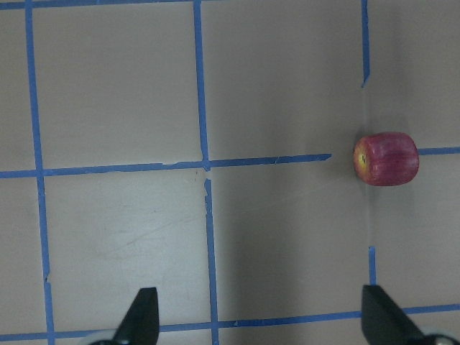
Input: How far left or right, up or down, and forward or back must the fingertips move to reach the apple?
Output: 7 inches right, 2 inches up, 11 inches forward
